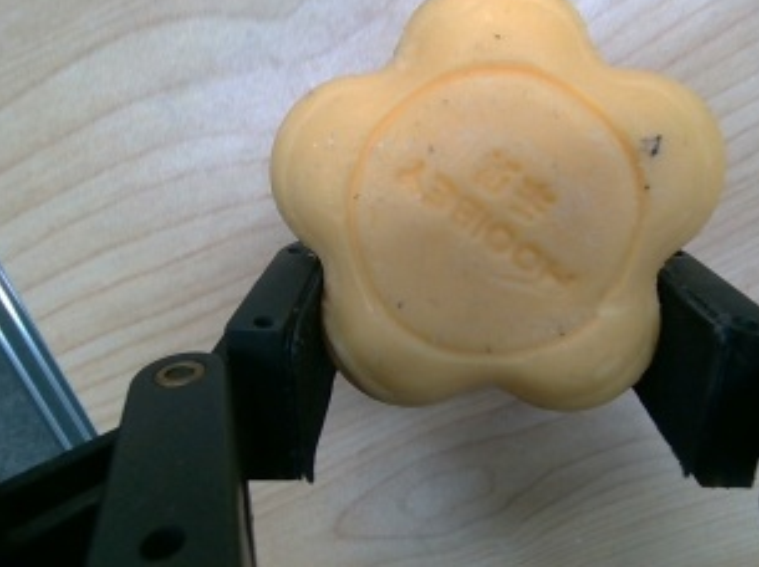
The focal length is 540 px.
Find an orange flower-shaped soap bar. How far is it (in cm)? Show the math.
Pixel: (498, 172)
Endpoints: (357, 385), (603, 62)
Span in the image = √((603 − 357)² + (385 − 62)²) = 406 px
True span ≈ 5.7 cm
Distance = focal length × true span / span in the image = 540 × 5.7 / 406 = 7.6 cm
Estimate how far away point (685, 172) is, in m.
0.07
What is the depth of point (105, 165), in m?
0.13
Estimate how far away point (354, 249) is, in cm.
7.4
